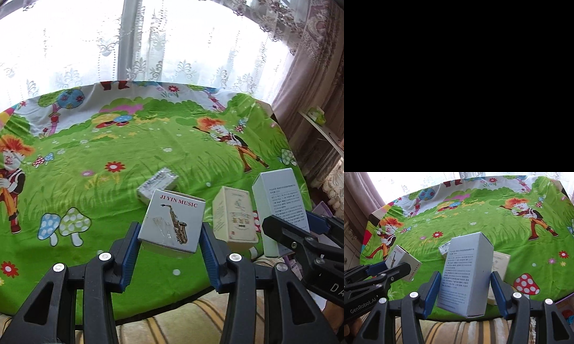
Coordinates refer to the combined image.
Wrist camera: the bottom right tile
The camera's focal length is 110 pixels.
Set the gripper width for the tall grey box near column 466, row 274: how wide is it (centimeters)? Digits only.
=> 4.9
